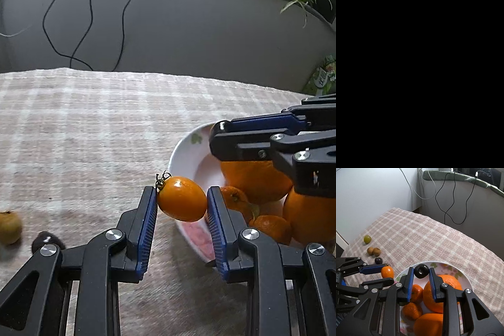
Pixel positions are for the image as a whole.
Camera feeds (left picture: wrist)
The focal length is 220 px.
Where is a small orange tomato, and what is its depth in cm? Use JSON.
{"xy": [182, 198], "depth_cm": 11.1}
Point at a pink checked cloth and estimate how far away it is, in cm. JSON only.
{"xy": [61, 131], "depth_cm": 20.6}
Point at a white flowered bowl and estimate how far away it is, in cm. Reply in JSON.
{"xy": [183, 149], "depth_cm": 19.3}
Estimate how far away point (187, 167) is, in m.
0.187
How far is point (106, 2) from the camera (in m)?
0.434
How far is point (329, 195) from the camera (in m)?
0.073
